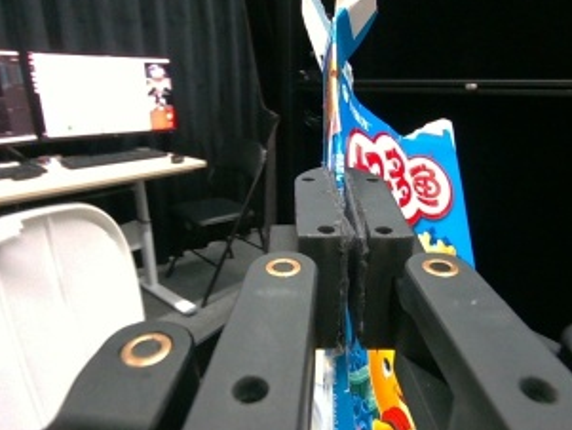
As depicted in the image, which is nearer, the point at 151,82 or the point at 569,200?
the point at 569,200

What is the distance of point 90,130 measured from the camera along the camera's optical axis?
1.86m

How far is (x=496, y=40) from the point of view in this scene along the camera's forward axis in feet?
3.36

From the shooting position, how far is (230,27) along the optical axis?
2.40 metres

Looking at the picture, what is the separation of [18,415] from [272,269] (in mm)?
184

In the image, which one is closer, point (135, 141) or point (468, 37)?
point (468, 37)

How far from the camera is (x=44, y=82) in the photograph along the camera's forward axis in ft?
5.56

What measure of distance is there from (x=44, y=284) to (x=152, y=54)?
85.41 inches

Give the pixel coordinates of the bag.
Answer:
[400,177]

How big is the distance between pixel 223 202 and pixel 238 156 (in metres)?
0.27

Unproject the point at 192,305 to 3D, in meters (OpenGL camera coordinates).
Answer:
(-0.450, -0.440, -2.035)

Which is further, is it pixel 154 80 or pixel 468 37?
pixel 154 80

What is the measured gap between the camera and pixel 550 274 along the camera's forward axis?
103.9 centimetres

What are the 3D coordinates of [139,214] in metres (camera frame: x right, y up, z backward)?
(-0.727, 0.005, -2.100)

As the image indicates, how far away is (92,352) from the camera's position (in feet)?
0.78

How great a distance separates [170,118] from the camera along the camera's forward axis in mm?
2123

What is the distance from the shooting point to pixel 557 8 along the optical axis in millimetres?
920

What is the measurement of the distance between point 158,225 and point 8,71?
1005 millimetres

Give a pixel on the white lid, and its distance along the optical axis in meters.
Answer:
[19,301], 0.192 meters
